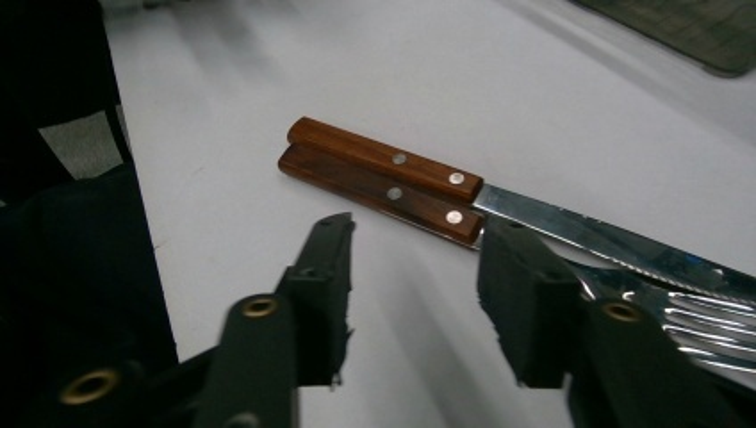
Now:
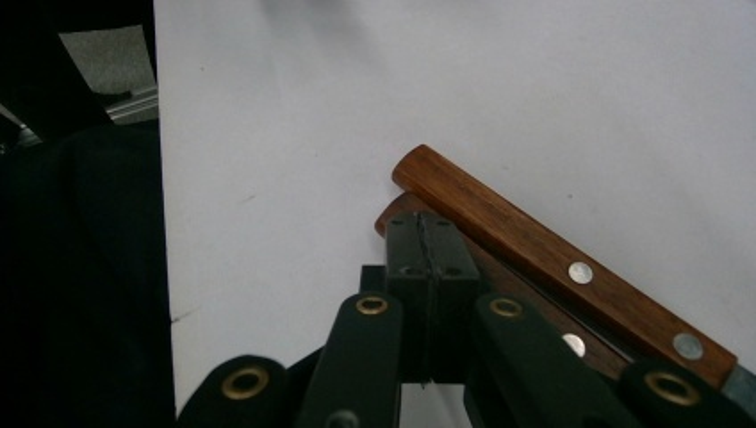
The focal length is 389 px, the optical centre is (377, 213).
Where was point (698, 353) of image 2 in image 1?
[461, 180]
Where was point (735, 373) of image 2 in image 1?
[484, 188]
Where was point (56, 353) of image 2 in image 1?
[57, 345]
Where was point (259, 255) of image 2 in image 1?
[209, 200]
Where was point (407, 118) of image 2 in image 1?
[300, 105]
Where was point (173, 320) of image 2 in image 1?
[155, 247]
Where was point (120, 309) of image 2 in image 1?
[108, 302]
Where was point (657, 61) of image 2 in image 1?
[451, 47]
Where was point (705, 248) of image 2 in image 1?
[477, 139]
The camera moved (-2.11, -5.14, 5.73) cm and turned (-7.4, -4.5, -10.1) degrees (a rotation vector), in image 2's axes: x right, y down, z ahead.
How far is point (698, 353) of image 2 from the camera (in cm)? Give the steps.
Same point in image 1: (461, 180)
Lens distortion: small
Corrected for the turn = (461, 180) rotated by (7.4, 4.5, 10.1) degrees = (504, 146)
Disparity in y = 146 - 353 = -207 px
Pixels from centre = 146 - 213 = -67 px
Depth = (focal length * move down - pixels from centre * move ahead) / disparity = (389 * (-5.14) - (-67) * 5.73) / (-207) = (-1999.46 - (-383.91)) / (-207) = -1615.55 / (-207) = 7.8 cm
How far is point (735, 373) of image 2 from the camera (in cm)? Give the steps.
Same point in image 1: (484, 188)
Lens distortion: small
Corrected for the turn = (484, 188) rotated by (7.4, 4.5, 10.1) degrees = (527, 159)
Disparity in y = 159 - 373 = -214 px
Pixels from centre = 159 - 213 = -54 px
Depth = (focal length * move down - pixels from centre * move ahead) / disparity = (389 * (-5.14) - (-54) * 5.73) / (-214) = (-1999.46 - (-309.42)) / (-214) = -1690.04 / (-214) = 7.9 cm
